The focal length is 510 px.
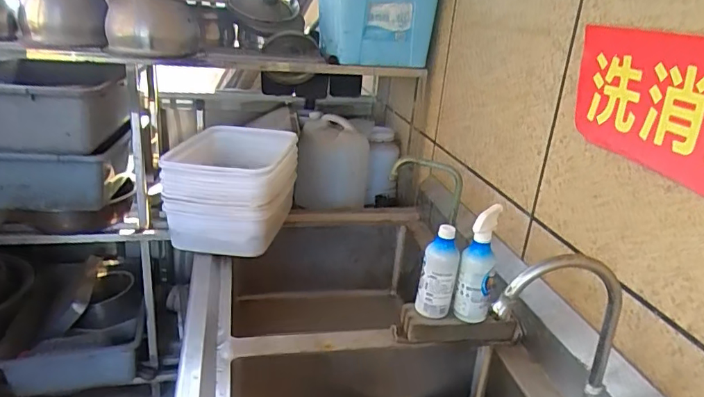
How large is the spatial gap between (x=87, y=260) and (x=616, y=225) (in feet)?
5.62

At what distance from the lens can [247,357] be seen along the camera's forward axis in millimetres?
904

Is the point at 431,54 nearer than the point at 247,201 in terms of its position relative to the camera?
No

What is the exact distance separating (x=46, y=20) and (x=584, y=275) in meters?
1.41

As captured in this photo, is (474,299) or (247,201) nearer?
(474,299)

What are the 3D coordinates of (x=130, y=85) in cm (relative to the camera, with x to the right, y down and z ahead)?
(-62.4, -31.8, 143.2)

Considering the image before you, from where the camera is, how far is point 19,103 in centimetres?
115.7

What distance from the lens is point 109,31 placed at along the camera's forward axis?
131.0cm

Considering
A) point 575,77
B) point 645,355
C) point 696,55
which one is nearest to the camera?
point 696,55

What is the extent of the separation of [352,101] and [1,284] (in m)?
1.36

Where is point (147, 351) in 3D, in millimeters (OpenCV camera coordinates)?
(-698, 522, 1734)

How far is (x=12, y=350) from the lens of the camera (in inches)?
57.37

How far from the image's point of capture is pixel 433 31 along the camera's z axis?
4.988ft

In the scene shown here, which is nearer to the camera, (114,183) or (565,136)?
(565,136)

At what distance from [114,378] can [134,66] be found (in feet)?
3.17

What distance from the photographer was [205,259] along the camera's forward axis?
3.914 ft

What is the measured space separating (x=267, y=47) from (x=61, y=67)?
0.58m

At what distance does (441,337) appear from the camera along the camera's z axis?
98.0 centimetres

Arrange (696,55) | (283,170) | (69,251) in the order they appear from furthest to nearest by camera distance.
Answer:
(69,251)
(283,170)
(696,55)

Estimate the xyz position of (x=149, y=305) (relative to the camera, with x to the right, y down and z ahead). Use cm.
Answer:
(-70.7, 37.4, 177.6)

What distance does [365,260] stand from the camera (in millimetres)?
1491

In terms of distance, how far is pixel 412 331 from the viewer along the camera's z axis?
983 millimetres

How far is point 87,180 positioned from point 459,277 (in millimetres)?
928
